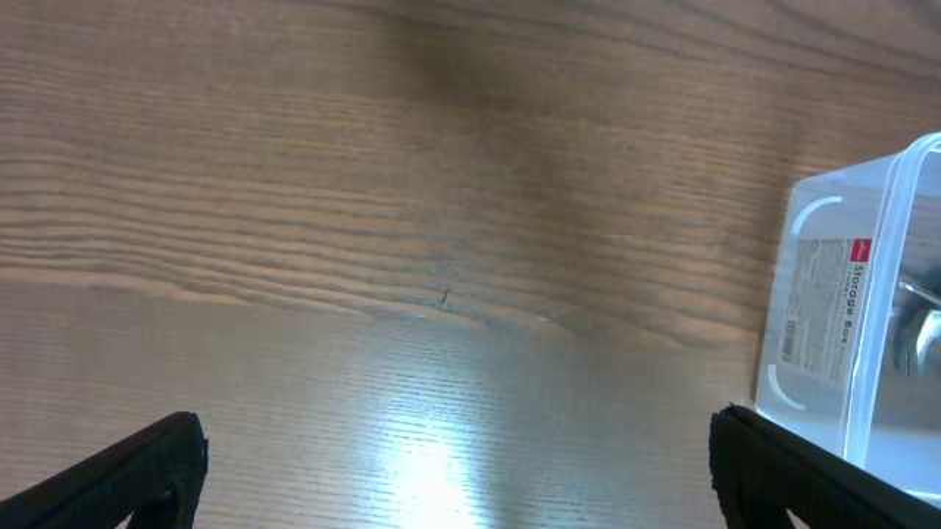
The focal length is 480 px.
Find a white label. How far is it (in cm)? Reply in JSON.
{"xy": [831, 266], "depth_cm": 26.6}
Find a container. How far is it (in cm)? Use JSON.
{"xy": [844, 394], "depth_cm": 23.9}
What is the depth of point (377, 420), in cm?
31.9
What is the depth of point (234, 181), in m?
0.309
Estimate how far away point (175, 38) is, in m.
0.303
